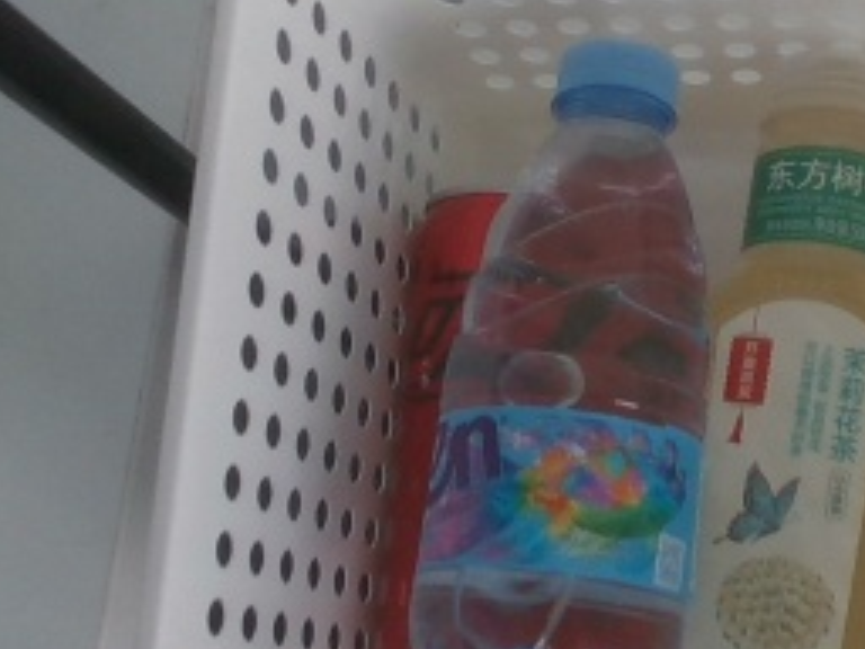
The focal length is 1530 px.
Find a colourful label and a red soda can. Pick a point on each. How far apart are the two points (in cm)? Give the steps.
Colourful label: pixel (565, 488), depth ≈ 32.8 cm
Red soda can: pixel (444, 261), depth ≈ 43.2 cm
Offset across the image ≈ 6.9 cm
Depth offset = 43.2 - 32.8 = 10.4 cm
Total distance = √(offset across the image² + depth offset²) = √(6.9² + 10.4²) = 12.5 cm
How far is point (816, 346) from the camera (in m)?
0.373
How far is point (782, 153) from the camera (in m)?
0.402
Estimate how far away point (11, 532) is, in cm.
47.9
